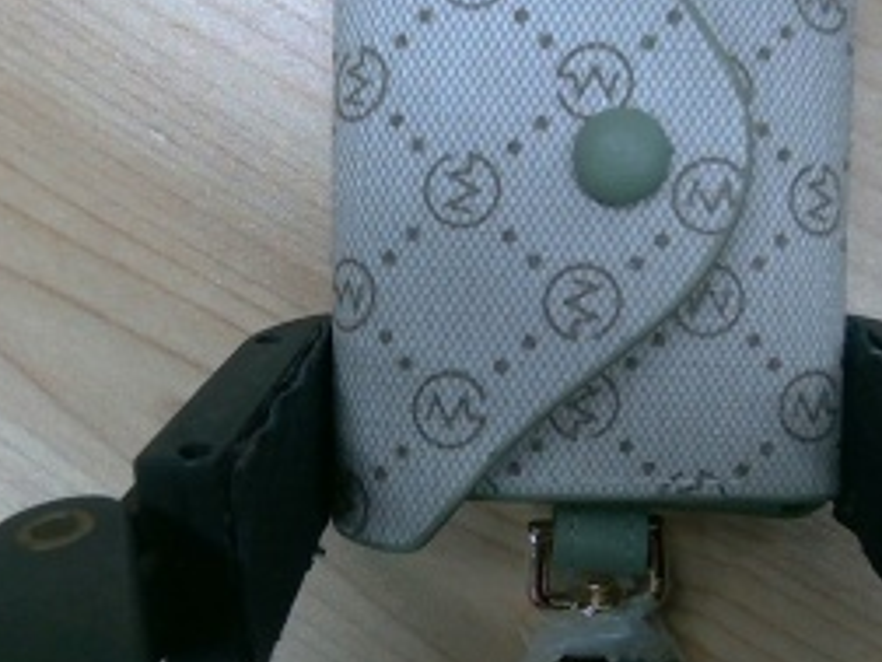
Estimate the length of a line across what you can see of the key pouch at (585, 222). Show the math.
Real size ≈ 5.1 cm
Opposite edges: (337, 222), (841, 222)
Apparent size = 841 - 337 = 504 px
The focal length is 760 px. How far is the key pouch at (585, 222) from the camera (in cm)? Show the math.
Distance = focal length * real size / apparent size = 760 * 5.1 / 504 = 7.7 cm
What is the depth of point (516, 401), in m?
0.07
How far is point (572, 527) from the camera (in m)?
0.09
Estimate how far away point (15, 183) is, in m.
0.11
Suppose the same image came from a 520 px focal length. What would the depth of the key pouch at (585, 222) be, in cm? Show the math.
Distance = focal length * real size / apparent size = 520 * 5.1 / 504 = 5.3 cm
